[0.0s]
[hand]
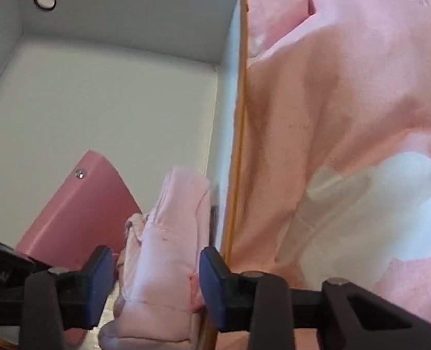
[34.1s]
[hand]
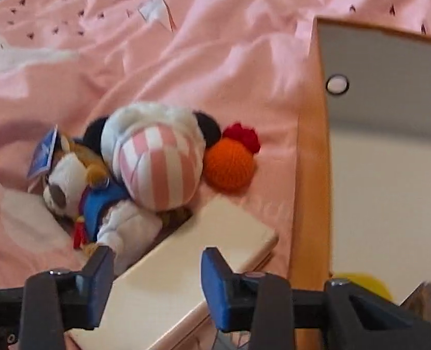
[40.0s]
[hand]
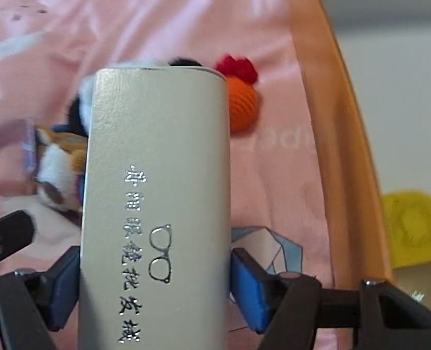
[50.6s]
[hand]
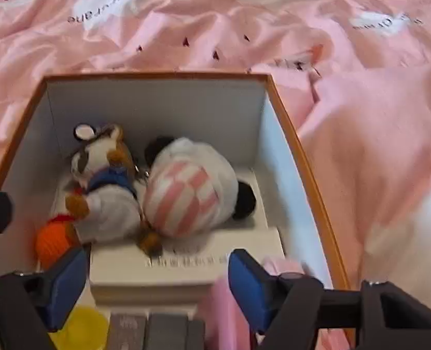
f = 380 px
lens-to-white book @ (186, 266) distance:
11.9in
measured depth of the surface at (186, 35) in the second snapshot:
17.5in
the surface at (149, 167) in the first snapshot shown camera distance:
12.4in
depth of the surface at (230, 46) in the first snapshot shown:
12.0in
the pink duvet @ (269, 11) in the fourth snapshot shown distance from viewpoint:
26.9in
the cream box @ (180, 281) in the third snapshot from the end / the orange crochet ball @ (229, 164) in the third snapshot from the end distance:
4.2in
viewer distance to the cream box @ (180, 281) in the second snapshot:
10.2in
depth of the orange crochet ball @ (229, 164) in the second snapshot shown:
12.5in
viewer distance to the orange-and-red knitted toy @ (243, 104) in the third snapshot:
11.1in
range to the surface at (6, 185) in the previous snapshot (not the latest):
11.6in
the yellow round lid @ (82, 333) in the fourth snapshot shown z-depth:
10.1in
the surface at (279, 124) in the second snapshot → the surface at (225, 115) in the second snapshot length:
2.2in
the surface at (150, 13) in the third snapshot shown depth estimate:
13.6in
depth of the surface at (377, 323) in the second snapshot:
3.1in
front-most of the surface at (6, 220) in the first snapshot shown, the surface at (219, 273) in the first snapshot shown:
The surface at (219, 273) in the first snapshot shown
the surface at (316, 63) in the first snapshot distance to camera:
12.4in
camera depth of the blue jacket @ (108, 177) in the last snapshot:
12.2in
